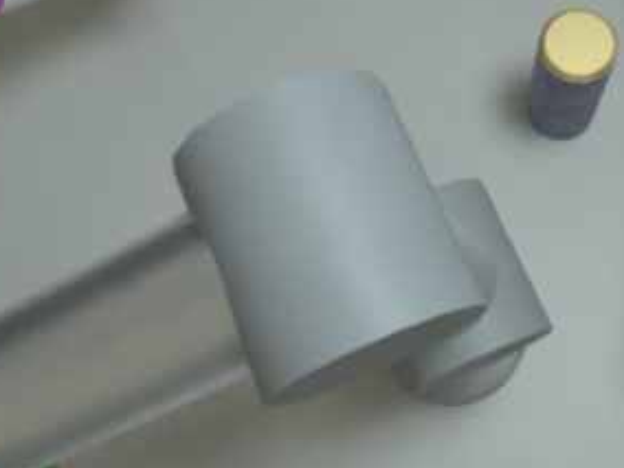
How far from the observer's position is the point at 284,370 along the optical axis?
32.7 cm

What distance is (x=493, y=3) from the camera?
810mm

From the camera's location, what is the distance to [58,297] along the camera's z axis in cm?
38.6

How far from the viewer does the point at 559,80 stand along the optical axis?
0.658 m

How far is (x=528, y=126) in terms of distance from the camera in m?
0.784
